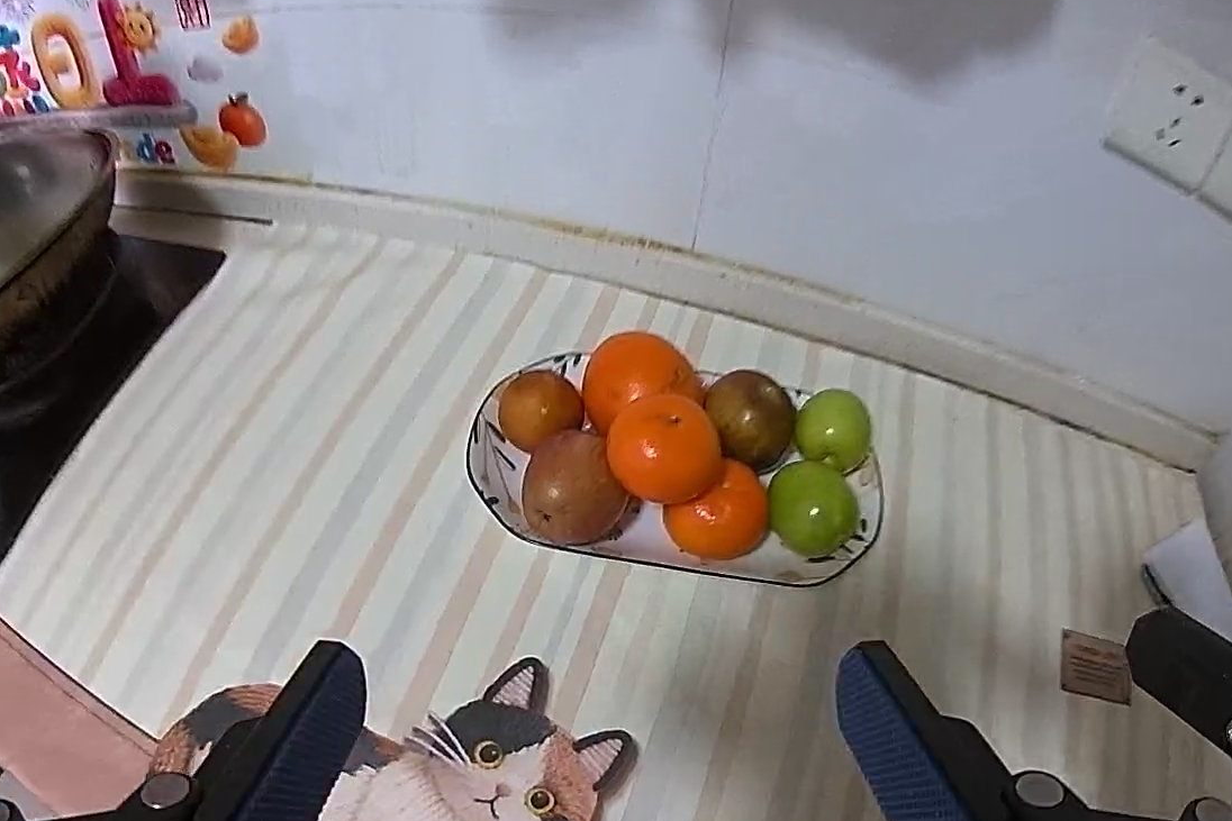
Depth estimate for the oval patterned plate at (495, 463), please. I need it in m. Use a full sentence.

The oval patterned plate at (495, 463) has a depth from the camera of 0.444 metres.

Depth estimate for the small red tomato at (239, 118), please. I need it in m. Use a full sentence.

The small red tomato at (239, 118) has a depth from the camera of 0.534 metres.

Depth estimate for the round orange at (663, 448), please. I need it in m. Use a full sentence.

The round orange at (663, 448) has a depth from the camera of 0.361 metres.

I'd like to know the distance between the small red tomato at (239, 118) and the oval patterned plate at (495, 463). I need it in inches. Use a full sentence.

The distance separating the small red tomato at (239, 118) and the oval patterned plate at (495, 463) is roughly 17.1 inches.

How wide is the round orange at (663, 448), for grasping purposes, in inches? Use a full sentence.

The breadth of the round orange at (663, 448) is about 2.4 inches.

